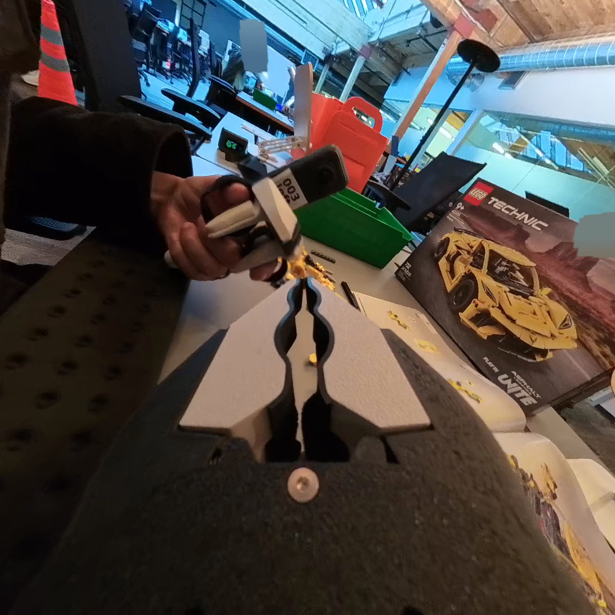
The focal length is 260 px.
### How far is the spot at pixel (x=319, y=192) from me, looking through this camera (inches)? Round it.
About 11 in.

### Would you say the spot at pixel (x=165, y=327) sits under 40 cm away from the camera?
Yes.

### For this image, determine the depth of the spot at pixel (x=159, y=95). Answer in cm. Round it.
Close to 352 cm.

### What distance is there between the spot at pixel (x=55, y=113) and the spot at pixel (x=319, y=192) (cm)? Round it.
It comes to 26 cm.

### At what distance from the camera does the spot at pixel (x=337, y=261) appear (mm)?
Depth: 553 mm.

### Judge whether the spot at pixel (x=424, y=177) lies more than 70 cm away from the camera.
Yes.

